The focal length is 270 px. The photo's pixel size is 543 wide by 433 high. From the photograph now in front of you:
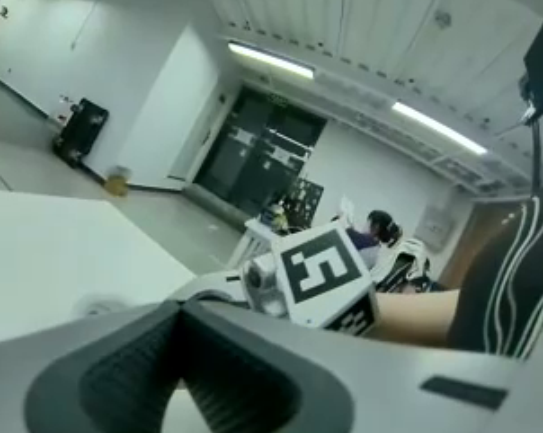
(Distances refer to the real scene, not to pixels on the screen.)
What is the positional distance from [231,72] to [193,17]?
0.903 meters

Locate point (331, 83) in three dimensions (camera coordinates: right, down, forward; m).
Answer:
(0.629, -1.231, 2.477)

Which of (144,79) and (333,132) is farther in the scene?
(333,132)

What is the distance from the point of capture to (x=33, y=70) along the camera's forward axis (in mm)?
1879

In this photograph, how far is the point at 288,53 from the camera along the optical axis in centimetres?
208.2

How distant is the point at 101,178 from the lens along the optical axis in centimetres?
194.6

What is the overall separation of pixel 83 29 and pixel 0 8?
171.4 cm

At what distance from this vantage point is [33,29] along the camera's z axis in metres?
1.822

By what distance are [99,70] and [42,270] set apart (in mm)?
2439

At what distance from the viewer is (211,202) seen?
115.86 inches

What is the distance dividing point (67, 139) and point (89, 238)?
7.264ft

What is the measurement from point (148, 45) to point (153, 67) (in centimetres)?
22.7

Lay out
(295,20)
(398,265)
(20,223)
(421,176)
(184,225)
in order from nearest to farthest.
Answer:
(20,223)
(398,265)
(295,20)
(184,225)
(421,176)

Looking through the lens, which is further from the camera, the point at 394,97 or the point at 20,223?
the point at 394,97

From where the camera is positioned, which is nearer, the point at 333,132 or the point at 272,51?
the point at 272,51

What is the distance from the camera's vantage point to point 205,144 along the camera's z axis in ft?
9.600

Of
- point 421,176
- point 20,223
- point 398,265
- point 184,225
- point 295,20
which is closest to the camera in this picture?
point 20,223

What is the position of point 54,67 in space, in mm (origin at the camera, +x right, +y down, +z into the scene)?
(-2107, -1497, 1862)

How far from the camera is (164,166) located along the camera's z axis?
253.6 cm

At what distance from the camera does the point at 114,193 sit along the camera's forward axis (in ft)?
6.321

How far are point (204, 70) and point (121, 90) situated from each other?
826 mm

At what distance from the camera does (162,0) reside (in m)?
1.734

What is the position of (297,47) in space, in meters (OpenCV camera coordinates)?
(0.291, -1.384, 2.065)
